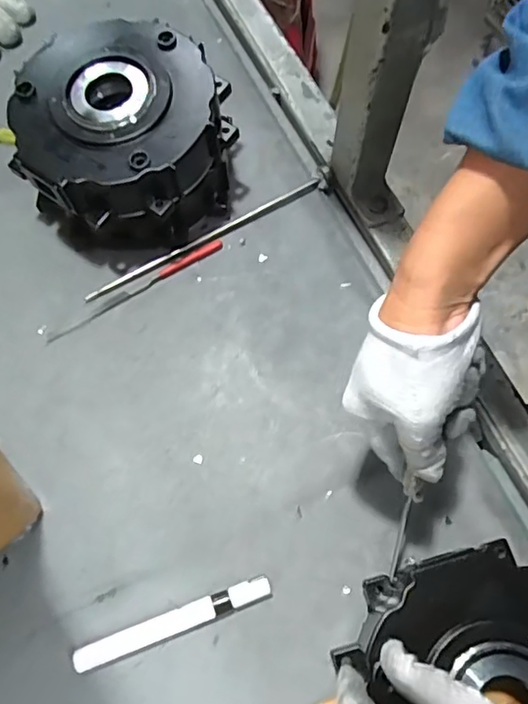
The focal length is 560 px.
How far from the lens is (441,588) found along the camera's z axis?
36.1 centimetres

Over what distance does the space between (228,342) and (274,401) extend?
6.6 centimetres

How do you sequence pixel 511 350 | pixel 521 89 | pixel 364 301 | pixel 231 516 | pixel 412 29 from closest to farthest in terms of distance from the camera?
pixel 521 89
pixel 412 29
pixel 231 516
pixel 364 301
pixel 511 350

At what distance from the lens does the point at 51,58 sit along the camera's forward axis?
48.8 cm

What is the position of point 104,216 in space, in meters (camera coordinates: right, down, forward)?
(-0.131, -0.112, 0.461)

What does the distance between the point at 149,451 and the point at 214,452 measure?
0.05m

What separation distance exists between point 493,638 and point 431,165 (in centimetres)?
129.4

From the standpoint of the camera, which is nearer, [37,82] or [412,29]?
[412,29]

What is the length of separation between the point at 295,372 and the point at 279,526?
4.96 inches

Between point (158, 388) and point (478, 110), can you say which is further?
point (158, 388)

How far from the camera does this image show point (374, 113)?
16.95 inches

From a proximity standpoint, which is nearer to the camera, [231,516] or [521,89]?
[521,89]

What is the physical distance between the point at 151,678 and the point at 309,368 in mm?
258

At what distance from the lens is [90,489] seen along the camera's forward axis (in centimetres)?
43.4

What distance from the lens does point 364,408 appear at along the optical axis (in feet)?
1.05

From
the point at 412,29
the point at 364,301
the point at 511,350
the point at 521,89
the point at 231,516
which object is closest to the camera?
the point at 521,89

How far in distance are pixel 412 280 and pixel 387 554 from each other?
0.23 m

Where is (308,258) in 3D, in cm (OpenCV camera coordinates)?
(4.0, -8.5, 51.0)

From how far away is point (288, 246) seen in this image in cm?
51.4

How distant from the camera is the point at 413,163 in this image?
4.670 feet

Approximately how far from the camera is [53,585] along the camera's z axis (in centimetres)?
41.1

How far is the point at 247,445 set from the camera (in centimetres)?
44.9

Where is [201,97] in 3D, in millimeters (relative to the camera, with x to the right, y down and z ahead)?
(-50, -205, 450)
